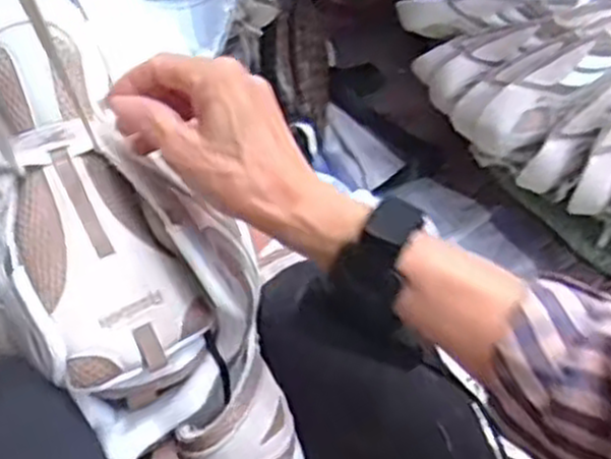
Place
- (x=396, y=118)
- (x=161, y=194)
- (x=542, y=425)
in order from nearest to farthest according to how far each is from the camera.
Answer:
(x=542, y=425)
(x=161, y=194)
(x=396, y=118)

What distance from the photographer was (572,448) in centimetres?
34.9

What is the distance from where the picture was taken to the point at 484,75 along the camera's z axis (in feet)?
3.077

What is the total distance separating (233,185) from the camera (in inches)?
15.23

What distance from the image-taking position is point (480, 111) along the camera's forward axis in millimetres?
956

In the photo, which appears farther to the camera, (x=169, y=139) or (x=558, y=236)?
(x=558, y=236)

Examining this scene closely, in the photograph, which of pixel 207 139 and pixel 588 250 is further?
pixel 588 250

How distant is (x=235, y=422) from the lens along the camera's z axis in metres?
0.450

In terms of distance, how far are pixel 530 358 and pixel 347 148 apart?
31.67 inches

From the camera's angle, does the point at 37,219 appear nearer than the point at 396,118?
Yes

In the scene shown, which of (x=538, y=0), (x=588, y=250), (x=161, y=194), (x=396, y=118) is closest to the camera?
(x=161, y=194)

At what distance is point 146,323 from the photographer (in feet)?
1.421

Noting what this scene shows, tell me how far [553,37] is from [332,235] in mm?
612

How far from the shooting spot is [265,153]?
15.25 inches

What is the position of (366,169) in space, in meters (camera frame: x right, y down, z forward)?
(0.083, -0.083, 1.110)

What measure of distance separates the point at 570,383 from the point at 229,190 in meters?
0.175

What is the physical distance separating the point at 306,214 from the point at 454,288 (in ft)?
0.250

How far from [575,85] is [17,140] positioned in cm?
64.5

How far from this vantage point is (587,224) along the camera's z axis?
3.378 ft

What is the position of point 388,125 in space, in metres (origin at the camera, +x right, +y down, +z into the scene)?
(0.129, -0.162, 1.258)

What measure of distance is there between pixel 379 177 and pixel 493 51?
24.5 centimetres

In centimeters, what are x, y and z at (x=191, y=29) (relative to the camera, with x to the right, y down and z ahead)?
(-9.5, -16.7, 66.8)

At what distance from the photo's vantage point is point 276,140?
39.8 centimetres
